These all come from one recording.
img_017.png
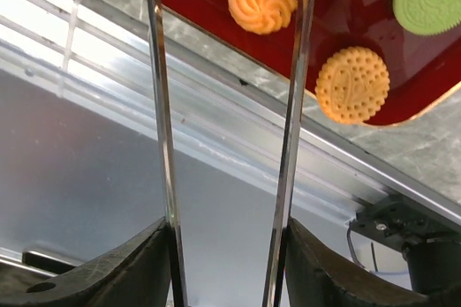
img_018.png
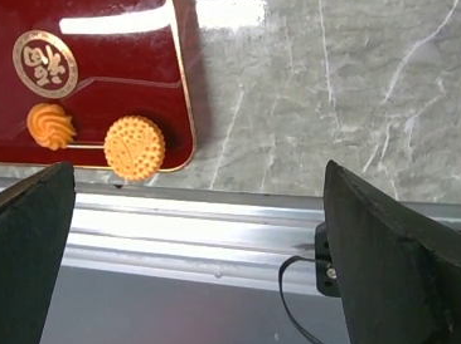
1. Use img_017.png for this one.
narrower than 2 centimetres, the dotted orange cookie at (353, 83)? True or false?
False.
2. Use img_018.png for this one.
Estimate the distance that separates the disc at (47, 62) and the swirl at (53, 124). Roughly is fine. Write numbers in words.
Five centimetres.
